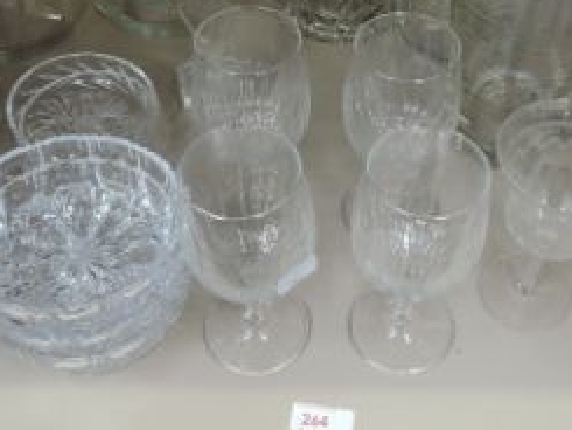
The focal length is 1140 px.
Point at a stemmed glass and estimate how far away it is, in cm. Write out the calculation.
Location: (250, 244)
Opposite edges: (236, 129), (264, 372)
Span in pixels = √((264 − 236)² + (372 − 129)²) = 245 px
Real span ≈ 13.2 cm
Distance = focal length × real span ÷ span in pixels = 1140 × 13.2 ÷ 245 = 61.4 cm
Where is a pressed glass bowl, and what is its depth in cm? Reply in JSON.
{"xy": [73, 251], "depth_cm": 64.0}
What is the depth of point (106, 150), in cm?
64.4
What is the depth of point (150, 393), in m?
0.594
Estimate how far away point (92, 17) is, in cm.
75.5
